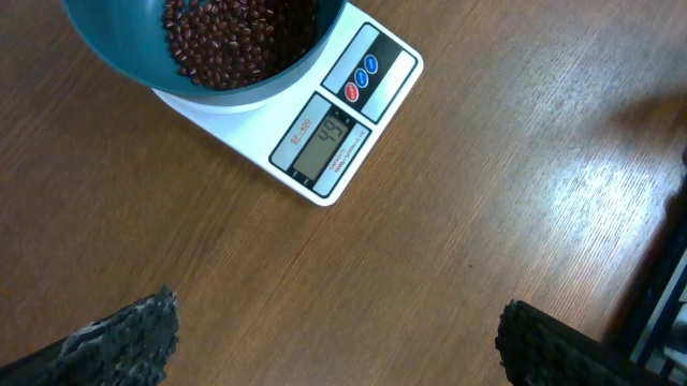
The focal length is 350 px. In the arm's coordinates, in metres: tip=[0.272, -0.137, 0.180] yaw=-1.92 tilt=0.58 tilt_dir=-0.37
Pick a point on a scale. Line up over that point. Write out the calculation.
Scale: pixel (306, 135)
Spot straight below the gripper: (338, 264)
Error right in the picture ≈ -0.027 m
Error up in the picture ≈ 0.101 m
Picture right, in the arm's axes = (cos(yaw), sin(yaw)) = (cos(-1.92), sin(-1.92)) = (-0.342, -0.940)
Picture up, in the arm's axes = (-sin(yaw), cos(yaw)) = (0.940, -0.342)
Move = error right · picture right + error up · picture up = -0.027 · (-0.342, -0.940) + 0.101 · (0.940, -0.342) = (0.104, -0.009) m
New position = tip + move = (0.272, -0.137) + (0.104, -0.009) = (0.376, -0.146) m
Distance to move = √(0.104² + (-0.009)²) = 0.104 m
Lined up to begin with (within 0.02 m)? 0.104 ≥ 0.02, so no
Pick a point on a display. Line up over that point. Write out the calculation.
Display: pixel (333, 130)
Spot straight below the gripper: (338, 264)
Error right in the picture ≈ -0.006 m
Error up in the picture ≈ 0.106 m
Picture right, in the arm's axes = (cos(yaw), sin(yaw)) = (cos(-1.92), sin(-1.92)) = (-0.342, -0.940)
Picture up, in the arm's axes = (-sin(yaw), cos(yaw)) = (0.940, -0.342)
Move = error right · picture right + error up · picture up = -0.006 · (-0.342, -0.940) + 0.106 · (0.940, -0.342) = (0.102, -0.031) m
New position = tip + move = (0.272, -0.137) + (0.102, -0.031) = (0.374, -0.168) m
Distance to move = √(0.102² + (-0.031)²) = 0.107 m
Lined up to begin with (within 0.02 m)? 0.107 ≥ 0.02, so no
